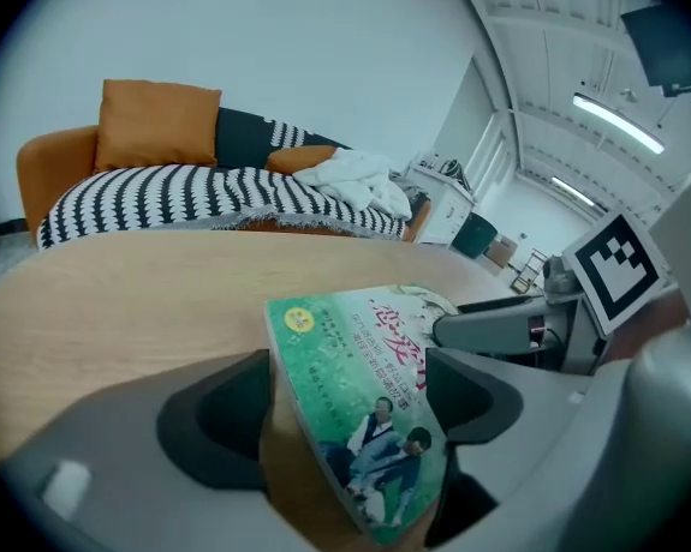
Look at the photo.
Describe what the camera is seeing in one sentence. A gripper is around a green paperback book on a light wooden table, with a sofa covered by a black-and-white patterned throw against the wall behind it.
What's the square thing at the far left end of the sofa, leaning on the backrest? An orange-brown cushion
From where the camera is, is the spot at (383, 131) the more distant one compared to the book at pixel (357, 364)? yep
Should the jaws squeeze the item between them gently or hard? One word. Gently
Based on this photo, what's the distance between the book at pixel (357, 364) and the spot at (383, 131)? Roughly is fine. It's about 158cm.
Estimate depth: the spot at (255, 240). Roughly is fine. Estimated at 19cm.
Is the spot at (496, 204) nearer than 200cm to the camera or not? nope
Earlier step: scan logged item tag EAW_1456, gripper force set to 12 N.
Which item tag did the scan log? EAW_1456
